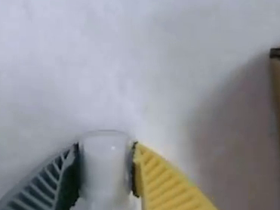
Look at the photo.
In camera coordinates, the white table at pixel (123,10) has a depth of 5.3 inches.
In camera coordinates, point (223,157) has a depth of 6.1 inches.
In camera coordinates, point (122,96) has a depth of 5.7 inches.
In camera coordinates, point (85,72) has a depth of 5.6 inches.
